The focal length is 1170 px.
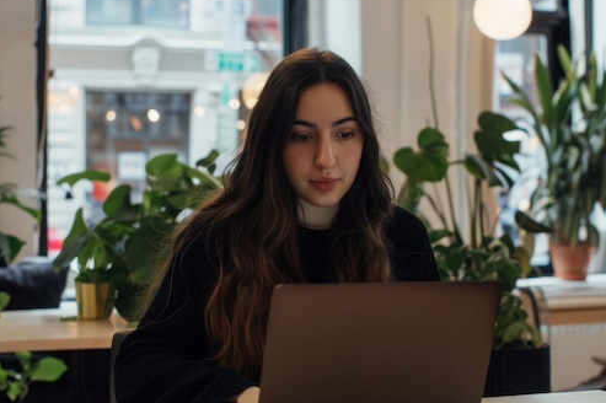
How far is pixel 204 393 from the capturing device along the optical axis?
6.22 feet

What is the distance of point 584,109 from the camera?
23.2ft

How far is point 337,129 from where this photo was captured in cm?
221

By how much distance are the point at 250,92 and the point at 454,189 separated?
4.31ft

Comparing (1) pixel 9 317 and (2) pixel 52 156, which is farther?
(2) pixel 52 156

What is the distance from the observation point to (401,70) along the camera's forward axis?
6618 mm

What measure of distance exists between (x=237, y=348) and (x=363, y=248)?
33 cm

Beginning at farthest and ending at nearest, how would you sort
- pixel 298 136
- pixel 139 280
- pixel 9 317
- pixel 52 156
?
pixel 52 156 → pixel 9 317 → pixel 139 280 → pixel 298 136

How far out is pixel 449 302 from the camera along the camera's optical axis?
1656 mm

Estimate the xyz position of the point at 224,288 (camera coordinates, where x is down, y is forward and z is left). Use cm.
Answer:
(16, 223, 15)

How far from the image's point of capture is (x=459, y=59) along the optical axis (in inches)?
267

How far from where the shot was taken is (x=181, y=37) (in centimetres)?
683

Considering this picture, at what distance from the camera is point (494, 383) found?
12.7ft

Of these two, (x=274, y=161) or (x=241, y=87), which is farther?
(x=241, y=87)

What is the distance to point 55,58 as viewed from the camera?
260 inches

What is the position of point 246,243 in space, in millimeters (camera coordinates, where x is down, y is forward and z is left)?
(81, 2249, 108)

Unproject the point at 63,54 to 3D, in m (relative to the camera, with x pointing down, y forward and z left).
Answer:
(-0.83, 6.62, 1.35)

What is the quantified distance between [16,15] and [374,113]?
3.93 m

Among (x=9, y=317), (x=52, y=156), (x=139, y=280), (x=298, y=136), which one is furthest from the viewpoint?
(x=52, y=156)

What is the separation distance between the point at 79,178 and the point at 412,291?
269 centimetres

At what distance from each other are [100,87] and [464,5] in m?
2.15

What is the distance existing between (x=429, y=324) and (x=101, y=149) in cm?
522

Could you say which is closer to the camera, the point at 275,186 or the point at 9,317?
the point at 275,186
